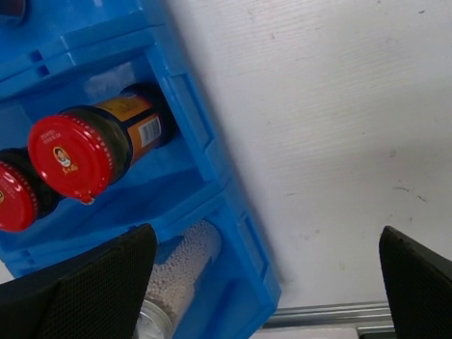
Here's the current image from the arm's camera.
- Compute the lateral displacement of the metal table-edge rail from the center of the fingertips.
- right by 0.115 meters
